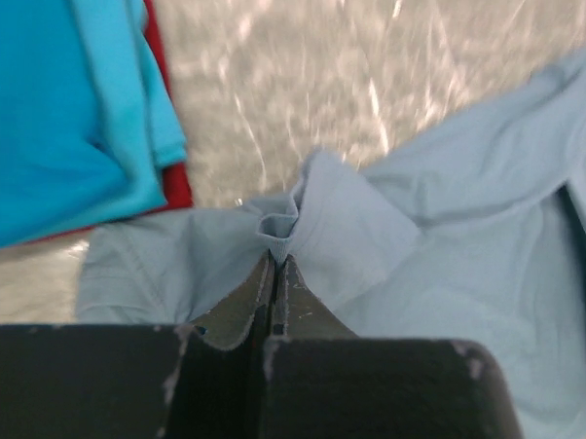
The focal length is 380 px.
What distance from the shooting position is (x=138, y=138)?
0.25m

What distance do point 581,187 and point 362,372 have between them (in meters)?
0.50

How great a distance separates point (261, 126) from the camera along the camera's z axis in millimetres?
333

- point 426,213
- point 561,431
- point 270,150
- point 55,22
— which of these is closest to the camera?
point 55,22

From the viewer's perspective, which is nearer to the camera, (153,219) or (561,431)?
(153,219)

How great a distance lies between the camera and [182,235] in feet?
0.92

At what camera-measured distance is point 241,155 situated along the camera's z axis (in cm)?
32.7

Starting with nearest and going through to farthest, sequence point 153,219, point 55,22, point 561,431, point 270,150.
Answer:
1. point 55,22
2. point 153,219
3. point 270,150
4. point 561,431

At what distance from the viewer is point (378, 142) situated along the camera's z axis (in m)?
0.36

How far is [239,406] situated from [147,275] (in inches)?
9.38

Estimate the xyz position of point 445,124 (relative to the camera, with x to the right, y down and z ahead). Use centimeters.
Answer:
(15.5, -9.7, 38.4)

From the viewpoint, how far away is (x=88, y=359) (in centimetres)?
3.2

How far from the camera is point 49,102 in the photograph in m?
0.22

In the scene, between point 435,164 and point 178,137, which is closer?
point 178,137

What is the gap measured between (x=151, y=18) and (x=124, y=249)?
0.18 metres

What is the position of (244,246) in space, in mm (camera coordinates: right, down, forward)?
(-37, 21, 293)

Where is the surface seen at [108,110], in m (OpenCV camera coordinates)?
(-0.118, -0.070, 0.243)

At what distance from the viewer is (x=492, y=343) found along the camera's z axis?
0.38 m

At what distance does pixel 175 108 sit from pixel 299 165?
115 mm

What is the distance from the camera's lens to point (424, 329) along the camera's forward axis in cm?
36.2

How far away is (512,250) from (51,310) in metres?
0.43

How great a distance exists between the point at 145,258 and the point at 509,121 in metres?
0.39

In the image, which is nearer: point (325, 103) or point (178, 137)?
point (178, 137)
